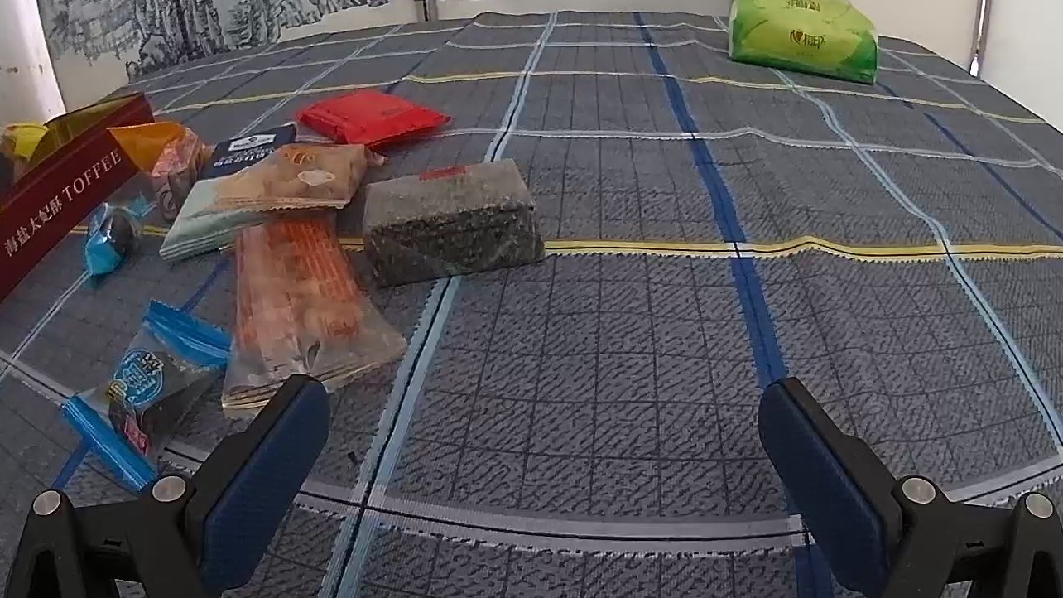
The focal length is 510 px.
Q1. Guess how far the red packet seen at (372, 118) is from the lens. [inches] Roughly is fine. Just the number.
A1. 11

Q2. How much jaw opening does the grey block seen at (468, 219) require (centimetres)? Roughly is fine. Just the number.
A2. 4

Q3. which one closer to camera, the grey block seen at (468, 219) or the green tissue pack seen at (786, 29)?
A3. grey block

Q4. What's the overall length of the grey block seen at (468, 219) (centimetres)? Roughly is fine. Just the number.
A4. 6

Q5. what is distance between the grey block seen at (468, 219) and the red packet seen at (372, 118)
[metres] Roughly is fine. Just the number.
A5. 0.15

